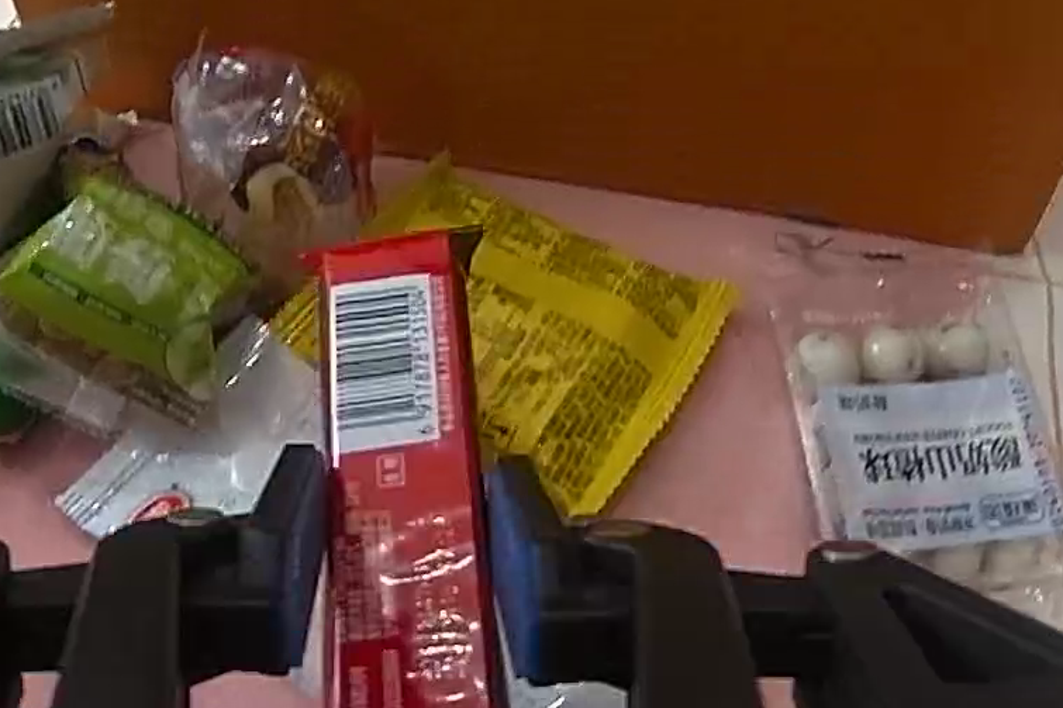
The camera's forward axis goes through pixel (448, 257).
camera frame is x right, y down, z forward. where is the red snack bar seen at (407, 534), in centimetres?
(-0.1, 4.1, 13.7)
